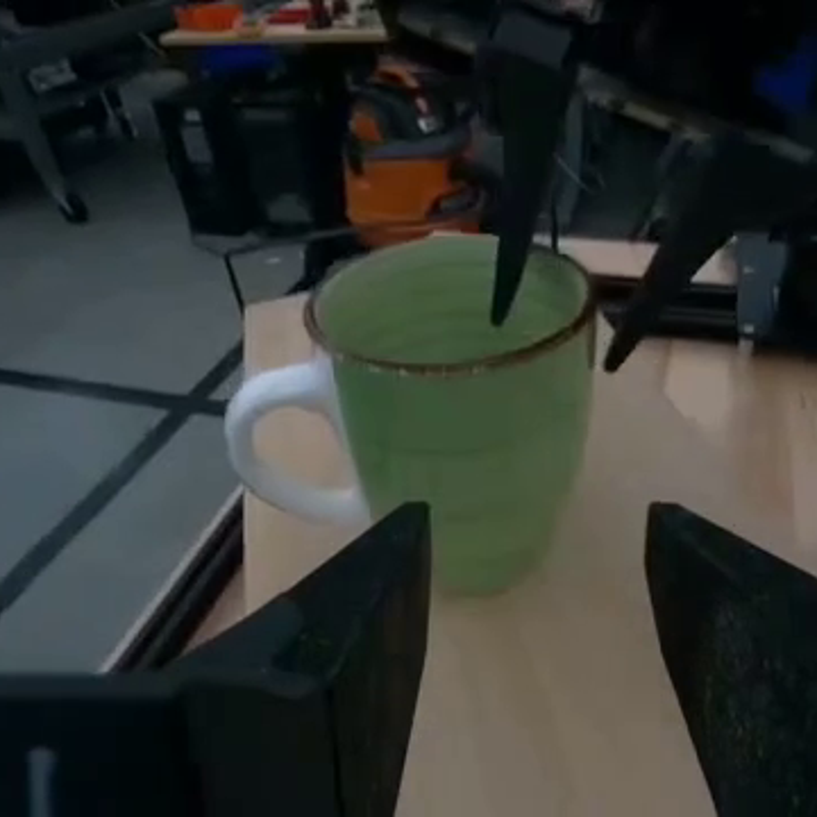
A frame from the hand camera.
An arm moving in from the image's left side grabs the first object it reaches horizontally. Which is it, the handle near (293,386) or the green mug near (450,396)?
the handle
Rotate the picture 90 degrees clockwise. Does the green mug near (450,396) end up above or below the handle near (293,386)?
below
